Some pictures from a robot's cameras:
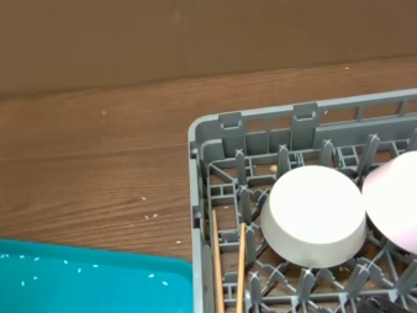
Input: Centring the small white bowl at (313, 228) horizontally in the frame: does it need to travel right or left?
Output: left
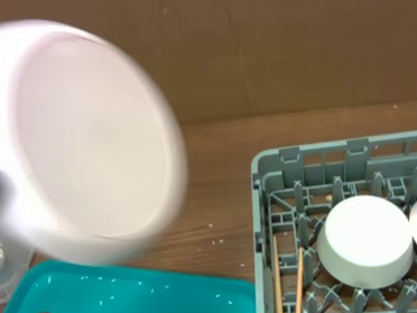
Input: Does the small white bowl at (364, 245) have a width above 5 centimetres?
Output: Yes
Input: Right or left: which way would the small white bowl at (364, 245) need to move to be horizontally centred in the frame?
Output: left
